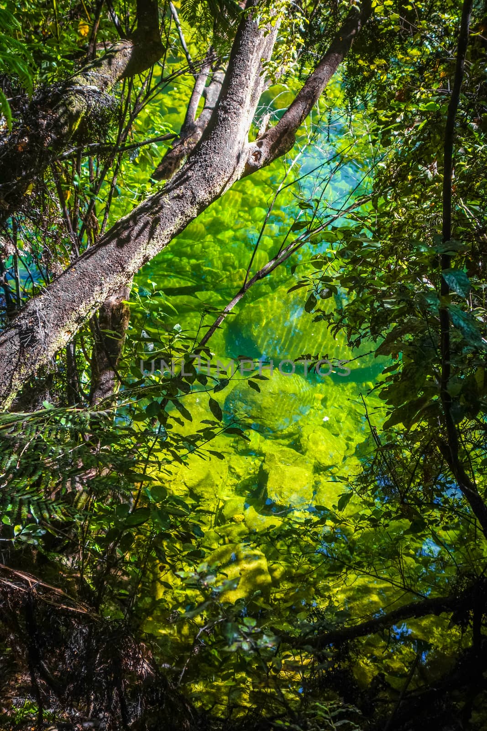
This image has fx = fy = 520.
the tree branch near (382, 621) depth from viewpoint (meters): 2.47
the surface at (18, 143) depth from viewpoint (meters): 2.81
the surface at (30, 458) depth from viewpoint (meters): 2.08
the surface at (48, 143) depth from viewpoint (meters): 2.90
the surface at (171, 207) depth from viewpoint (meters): 2.99
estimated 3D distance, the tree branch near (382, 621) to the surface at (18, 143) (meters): 3.09
